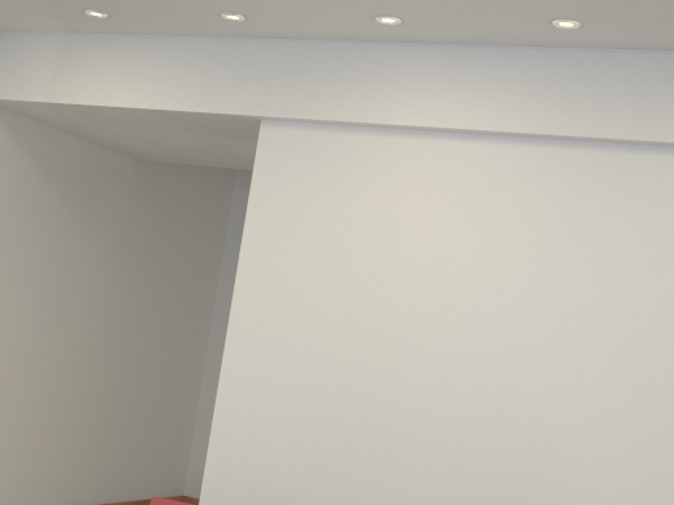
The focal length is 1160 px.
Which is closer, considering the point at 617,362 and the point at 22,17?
the point at 617,362

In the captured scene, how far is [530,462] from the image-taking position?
221 inches

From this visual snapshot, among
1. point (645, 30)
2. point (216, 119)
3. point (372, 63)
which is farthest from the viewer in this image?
point (216, 119)

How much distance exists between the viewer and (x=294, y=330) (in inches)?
242

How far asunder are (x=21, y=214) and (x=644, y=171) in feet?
13.3

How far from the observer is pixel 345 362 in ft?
19.8

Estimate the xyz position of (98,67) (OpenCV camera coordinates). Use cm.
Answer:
(-140, -109, 674)

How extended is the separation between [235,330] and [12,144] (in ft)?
7.31

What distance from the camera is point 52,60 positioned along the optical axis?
6.87 meters

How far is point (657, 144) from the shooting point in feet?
18.3

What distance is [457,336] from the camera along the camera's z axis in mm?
5826

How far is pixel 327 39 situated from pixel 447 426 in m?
2.13

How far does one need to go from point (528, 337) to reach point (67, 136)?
3787 millimetres

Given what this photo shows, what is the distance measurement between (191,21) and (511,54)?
1710mm

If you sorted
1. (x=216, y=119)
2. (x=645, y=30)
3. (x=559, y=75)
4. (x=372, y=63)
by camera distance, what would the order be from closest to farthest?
(x=645, y=30) < (x=559, y=75) < (x=372, y=63) < (x=216, y=119)

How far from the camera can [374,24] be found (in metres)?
5.79

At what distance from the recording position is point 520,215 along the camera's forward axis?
5.80 m

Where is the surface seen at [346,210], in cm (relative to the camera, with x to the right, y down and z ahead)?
(5, -22, 614)

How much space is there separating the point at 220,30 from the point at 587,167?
2104mm

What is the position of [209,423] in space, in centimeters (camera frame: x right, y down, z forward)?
(-112, 150, 1008)

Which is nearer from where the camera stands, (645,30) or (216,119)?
(645,30)

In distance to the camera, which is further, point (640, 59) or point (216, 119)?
point (216, 119)

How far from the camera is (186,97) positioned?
21.3ft
